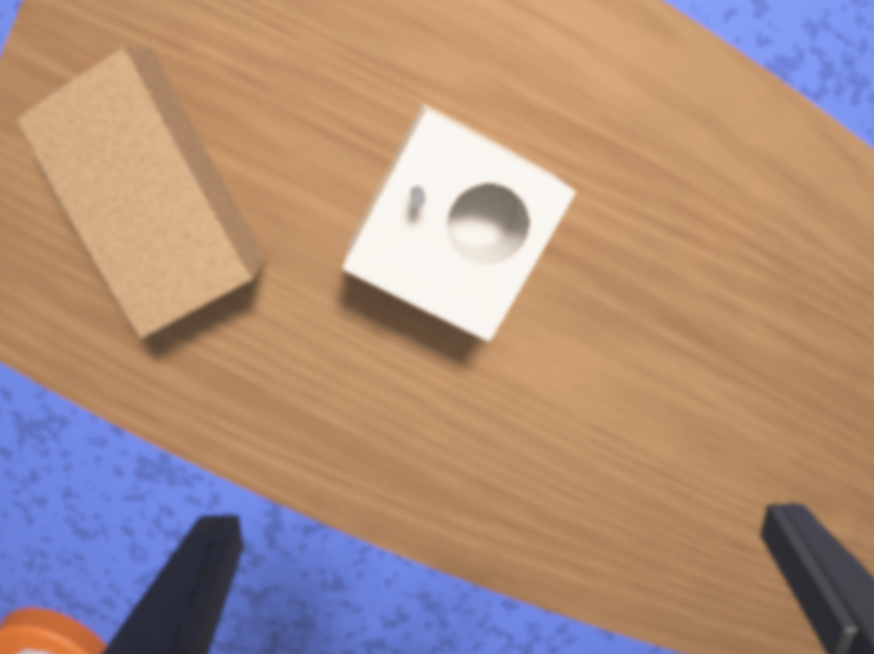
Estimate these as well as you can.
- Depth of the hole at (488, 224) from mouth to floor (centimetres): 4
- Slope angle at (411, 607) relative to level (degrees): 0
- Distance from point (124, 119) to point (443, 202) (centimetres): 14
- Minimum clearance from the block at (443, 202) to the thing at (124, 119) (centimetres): 4
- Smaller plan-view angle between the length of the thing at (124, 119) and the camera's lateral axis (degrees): 63
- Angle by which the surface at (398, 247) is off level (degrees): 0
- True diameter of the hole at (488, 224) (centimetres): 3
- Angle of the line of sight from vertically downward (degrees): 20
